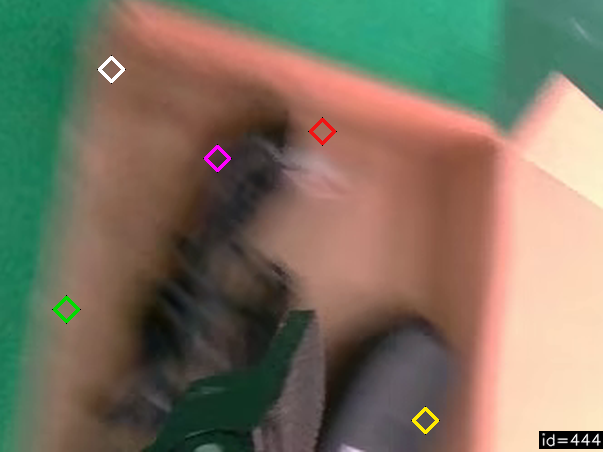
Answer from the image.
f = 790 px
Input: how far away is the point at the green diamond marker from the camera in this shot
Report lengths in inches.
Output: Approx. 12.1 inches.
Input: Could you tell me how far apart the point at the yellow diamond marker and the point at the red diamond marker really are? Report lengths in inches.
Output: Approx. 5.4 inches.
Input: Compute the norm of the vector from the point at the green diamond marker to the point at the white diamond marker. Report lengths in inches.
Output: Approx. 3.7 inches.
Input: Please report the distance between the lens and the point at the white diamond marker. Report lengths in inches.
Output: Approx. 13.0 inches.
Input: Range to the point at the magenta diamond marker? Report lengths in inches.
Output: Approx. 13.2 inches.
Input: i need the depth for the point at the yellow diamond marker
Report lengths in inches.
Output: Approx. 13.5 inches.
